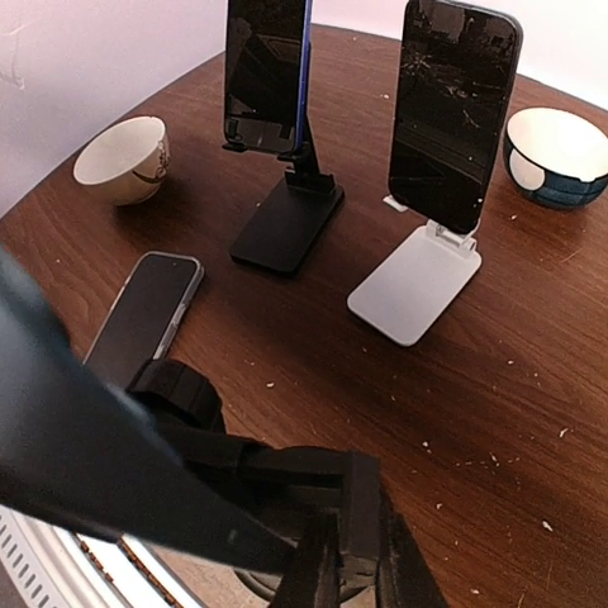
Prompt: Answer farther or closer: relative to the camera, which way must the white stand @ column 408, row 291 move to reach the phone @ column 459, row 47? Answer in JSON.
Response: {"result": "closer"}

Prompt: in this photo, which way does the white stand @ column 408, row 291 have to slide to end up at the bowl @ column 556, row 139: right or left? Answer in JSON.
Response: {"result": "right"}

Prompt: In this photo, is the gripper on the right or the left side of the phone? Answer in JSON.
Response: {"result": "left"}

Prompt: In comparison to the phone, how is the bowl @ column 556, row 139 placed relative to the camera: farther or closer? Answer in JSON.
Response: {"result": "farther"}

Prompt: Which vertical direction in image space decreases the gripper's distance from the bowl @ column 556, row 139? Answer in JSON.
Response: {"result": "up"}

